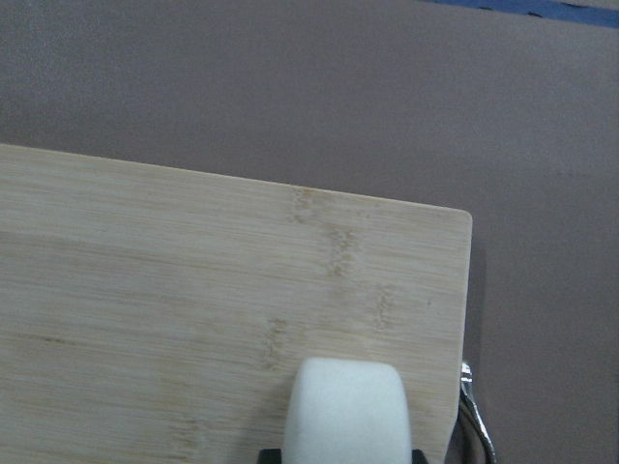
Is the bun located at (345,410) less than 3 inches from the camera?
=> no
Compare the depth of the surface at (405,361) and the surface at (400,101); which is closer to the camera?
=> surface at (405,361)
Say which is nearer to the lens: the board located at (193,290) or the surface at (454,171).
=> board located at (193,290)
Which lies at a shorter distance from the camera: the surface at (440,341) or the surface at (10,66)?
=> surface at (440,341)
